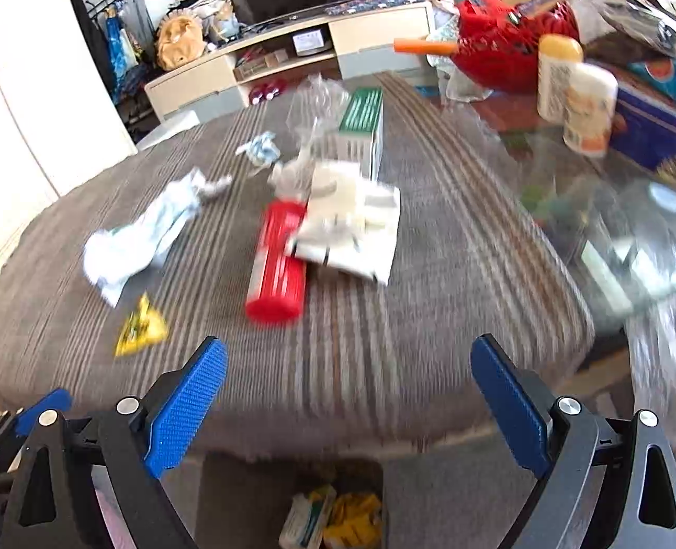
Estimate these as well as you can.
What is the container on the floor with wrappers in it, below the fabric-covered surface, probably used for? It is probably used for holding rubbish.
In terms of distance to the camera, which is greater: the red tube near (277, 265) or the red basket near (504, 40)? the red basket
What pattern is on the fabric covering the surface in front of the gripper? The fabric has a pattern of stripes.
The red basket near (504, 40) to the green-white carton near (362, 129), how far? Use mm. approx. 252 millimeters
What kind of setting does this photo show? It shows a cluttered indoor room with furniture and household items.
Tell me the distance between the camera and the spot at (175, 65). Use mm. approx. 1205 millimeters
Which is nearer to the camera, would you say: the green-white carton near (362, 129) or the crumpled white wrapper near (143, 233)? the green-white carton
